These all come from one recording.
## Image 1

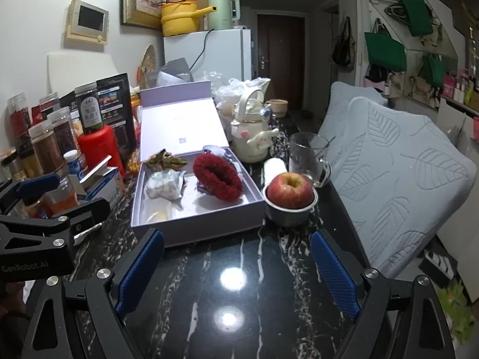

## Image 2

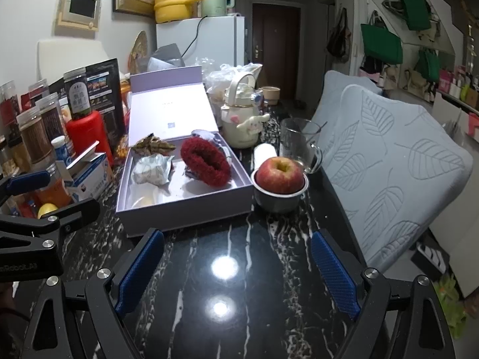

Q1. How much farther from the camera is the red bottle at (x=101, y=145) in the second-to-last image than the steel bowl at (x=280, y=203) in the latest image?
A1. 0.081 m.

